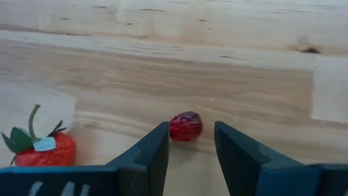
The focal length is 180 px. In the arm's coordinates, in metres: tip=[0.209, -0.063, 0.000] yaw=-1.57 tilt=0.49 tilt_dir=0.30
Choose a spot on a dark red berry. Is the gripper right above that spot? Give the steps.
Dark red berry: pixel (186, 126)
Spot straight below the gripper: (195, 128)
Gap right in the picture ≈ -0.005 m
Gap up in the picture ≈ 0.002 m
Picture right, in the arm's axes = (cos(yaw), sin(yaw)) = (cos(-1.57), sin(-1.57)) = (0.001, -1.000)
Picture up, in the arm's axes = (-sin(yaw), cos(yaw)) = (1.000, 0.001)
Move = gap right × picture right + gap up × picture up = -0.005 × (0.001, -1.000) + 0.002 × (1.000, 0.001) = (0.002, 0.005) m
Target = tip + move = (0.209, -0.063) + (0.002, 0.005) = (0.211, -0.058) m
Distance to move = √(0.002² + 0.005²) = 0.005 m
Lined up (within 0.02 m)? 0.005 < 0.02, so yes
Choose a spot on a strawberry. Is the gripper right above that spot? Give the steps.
Strawberry: pixel (40, 150)
Spot straight below the gripper: (195, 128)
Gap right in the picture ≈ -0.090 m
Gap up in the picture ≈ -0.013 m
Picture right, in the arm's axes = (cos(yaw), sin(yaw)) = (cos(-1.57), sin(-1.57)) = (0.001, -1.000)
Picture up, in the arm's axes = (-sin(yaw), cos(yaw)) = (1.000, 0.001)
Move = gap right × picture right + gap up × picture up = -0.090 × (0.001, -1.000) + (-0.013) × (1.000, 0.001) = (-0.013, 0.090) m
Target = tip + move = (0.209, -0.063) + (-0.013, 0.090) = (0.196, 0.027) m
Distance to move = √((-0.013)² + 0.090²) = 0.091 m
Lined up (within 0.02 m)? 0.091 ≥ 0.02, so no
